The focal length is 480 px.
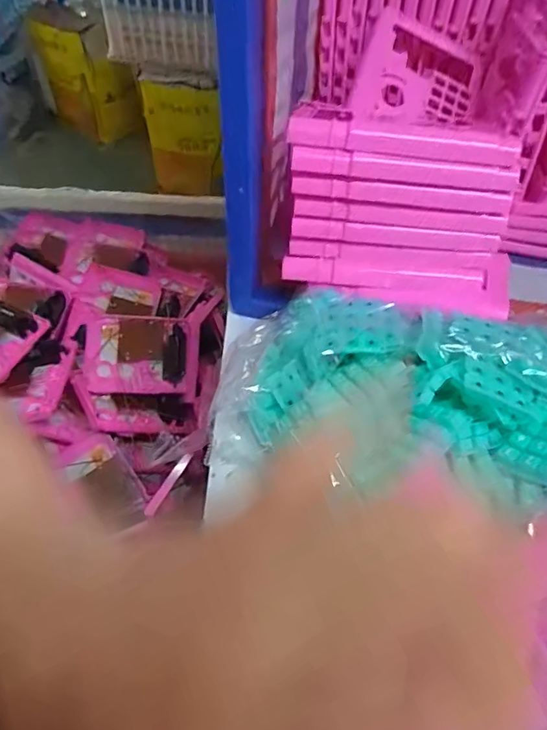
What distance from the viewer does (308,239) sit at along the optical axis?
0.396m

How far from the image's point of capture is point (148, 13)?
124.9 centimetres

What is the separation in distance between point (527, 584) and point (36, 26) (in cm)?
211.5

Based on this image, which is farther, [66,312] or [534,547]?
[66,312]

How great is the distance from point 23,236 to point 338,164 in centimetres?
90.5

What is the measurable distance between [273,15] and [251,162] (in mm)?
96

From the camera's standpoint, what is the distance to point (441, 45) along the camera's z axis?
0.506 meters

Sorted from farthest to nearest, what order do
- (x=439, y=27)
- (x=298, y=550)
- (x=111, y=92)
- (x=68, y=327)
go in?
(x=111, y=92), (x=68, y=327), (x=439, y=27), (x=298, y=550)

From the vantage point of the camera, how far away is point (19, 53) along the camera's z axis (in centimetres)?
176.3

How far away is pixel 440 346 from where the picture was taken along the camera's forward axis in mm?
335

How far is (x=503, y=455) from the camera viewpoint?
1.070 ft

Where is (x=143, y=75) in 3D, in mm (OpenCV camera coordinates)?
(-380, -845, 1399)

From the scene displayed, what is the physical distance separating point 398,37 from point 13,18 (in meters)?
1.863

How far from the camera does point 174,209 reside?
104.9cm

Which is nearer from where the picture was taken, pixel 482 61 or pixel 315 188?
pixel 315 188

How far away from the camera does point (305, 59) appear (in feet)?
1.608

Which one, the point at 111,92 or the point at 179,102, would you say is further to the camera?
the point at 111,92

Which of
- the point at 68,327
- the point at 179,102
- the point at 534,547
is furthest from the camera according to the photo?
the point at 179,102

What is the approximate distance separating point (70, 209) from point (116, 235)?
120 mm

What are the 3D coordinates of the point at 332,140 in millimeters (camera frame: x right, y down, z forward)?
(42, -160, 342)

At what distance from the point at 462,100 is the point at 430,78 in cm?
4.5

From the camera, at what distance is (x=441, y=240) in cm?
37.5

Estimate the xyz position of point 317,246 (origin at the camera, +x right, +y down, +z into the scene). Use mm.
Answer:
(37, -99, 401)
